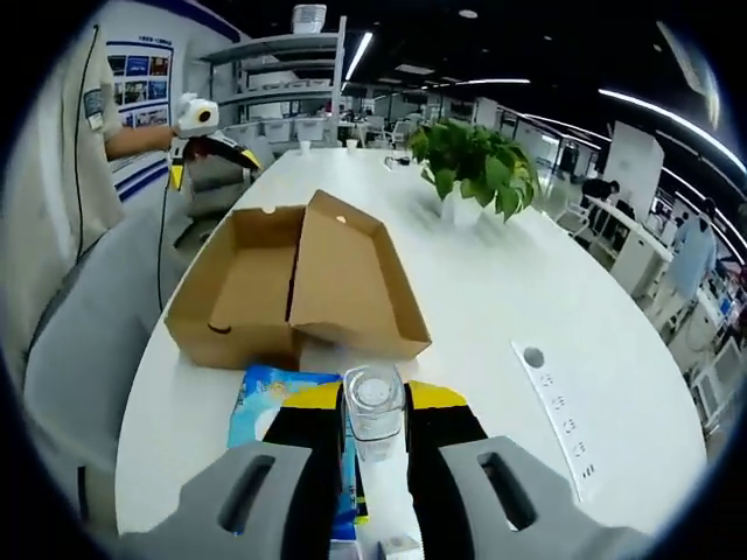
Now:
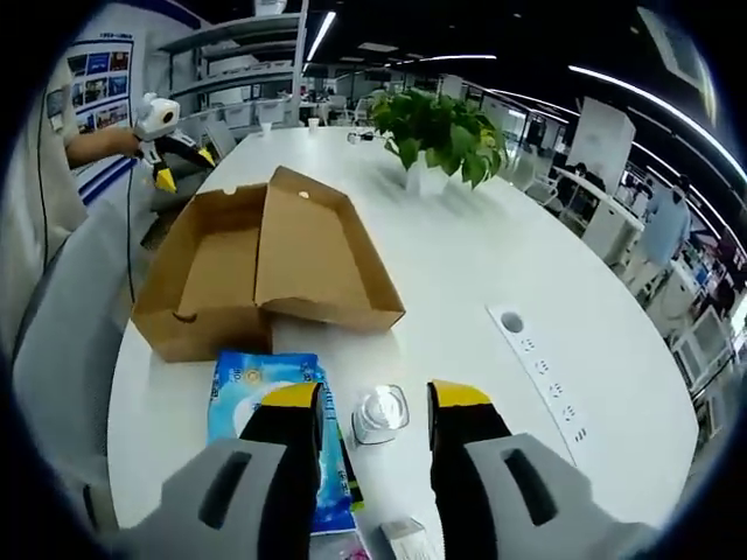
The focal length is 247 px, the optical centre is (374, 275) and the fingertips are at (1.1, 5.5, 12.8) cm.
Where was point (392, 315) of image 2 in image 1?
[418, 344]
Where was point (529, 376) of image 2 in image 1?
[545, 411]
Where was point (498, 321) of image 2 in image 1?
[521, 356]
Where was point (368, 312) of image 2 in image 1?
[396, 340]
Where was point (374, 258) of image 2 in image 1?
[405, 287]
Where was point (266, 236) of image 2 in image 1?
[303, 258]
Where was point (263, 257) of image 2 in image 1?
[298, 279]
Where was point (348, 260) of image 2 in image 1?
[380, 288]
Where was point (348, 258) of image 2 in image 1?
[380, 286]
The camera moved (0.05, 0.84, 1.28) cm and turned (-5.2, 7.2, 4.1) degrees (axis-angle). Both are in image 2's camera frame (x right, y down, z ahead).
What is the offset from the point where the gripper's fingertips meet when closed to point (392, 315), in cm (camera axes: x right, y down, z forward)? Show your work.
Match in image 1: (418, 344)
Lens distortion: small
Without the rotation = (418, 344) rotated by (5.2, -7.2, -4.1) degrees = (390, 317)
Parallax in x = 390 − 392 = -2 px, too small to triangulate
Depth ≈ 26.3 cm
Right of the camera = (x − centre x) × depth / focal length = (392 − 374) × 26.3 / 247 = 1.9 cm
Down from the camera = (y − centre y) × depth / focal length = (315 − 275) × 26.3 / 247 = 4.3 cm
From the fingertips = (right, down, depth) − fingertips = (1.9, 4.3, 26.3) − (1.1, 5.5, 12.8) = (0.8, -1.2, 13.5) cm
Between the fingers? no
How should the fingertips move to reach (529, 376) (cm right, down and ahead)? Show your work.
Match in image 1: (545, 411)
Lens distortion: too large to triangulate
Depth ≈ 26.2 cm
Right of the camera ≈ 20.7 cm
Down from the camera ≈ 13.4 cm
From the fingertips = (right, down, depth) − fingertips = (20.7, 13.4, 26.2) − (1.1, 5.5, 12.8) = (19.6, 7.9, 13.4) cm
Between the fingers? no
